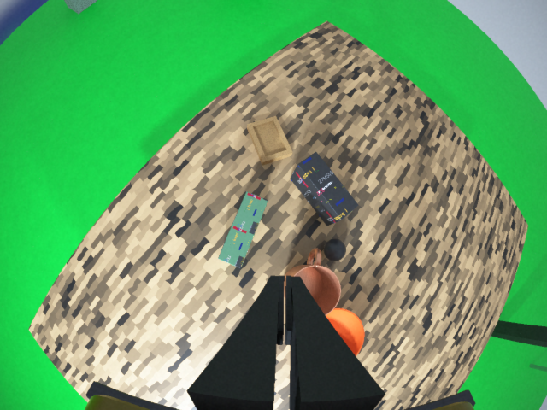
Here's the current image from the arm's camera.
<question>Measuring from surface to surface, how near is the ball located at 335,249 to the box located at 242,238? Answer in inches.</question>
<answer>roughly 5in</answer>
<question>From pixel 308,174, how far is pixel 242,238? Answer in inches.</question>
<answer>roughly 6in</answer>
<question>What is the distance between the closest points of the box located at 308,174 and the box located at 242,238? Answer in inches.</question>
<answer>roughly 3in</answer>
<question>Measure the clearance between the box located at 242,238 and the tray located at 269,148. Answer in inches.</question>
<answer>roughly 3in</answer>
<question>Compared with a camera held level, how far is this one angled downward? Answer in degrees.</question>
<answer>roughly 77°</answer>
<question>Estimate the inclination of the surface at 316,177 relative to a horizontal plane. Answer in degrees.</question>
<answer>roughly 0°</answer>
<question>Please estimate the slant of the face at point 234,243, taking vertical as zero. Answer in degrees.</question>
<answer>roughly 90°</answer>
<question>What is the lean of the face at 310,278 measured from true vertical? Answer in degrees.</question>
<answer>roughly 90°</answer>
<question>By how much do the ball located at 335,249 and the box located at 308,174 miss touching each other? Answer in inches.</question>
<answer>roughly 1in</answer>
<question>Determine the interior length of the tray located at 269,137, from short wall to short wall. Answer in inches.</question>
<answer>roughly 3in</answer>
